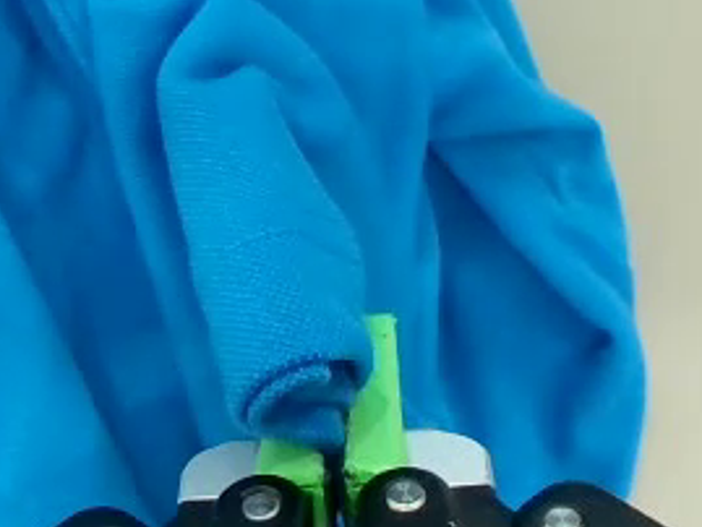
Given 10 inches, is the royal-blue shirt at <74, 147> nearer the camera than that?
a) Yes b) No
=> a)
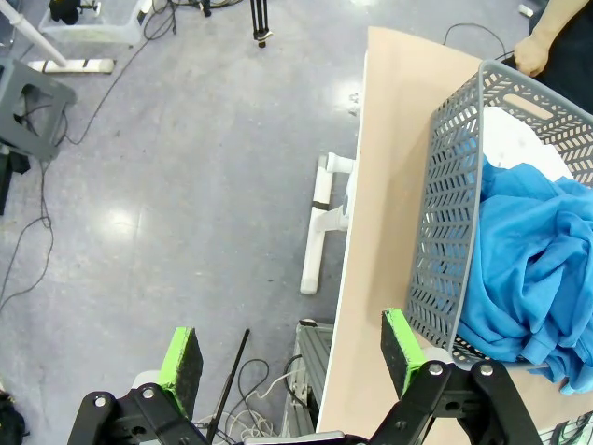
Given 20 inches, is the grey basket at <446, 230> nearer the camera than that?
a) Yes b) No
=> a)
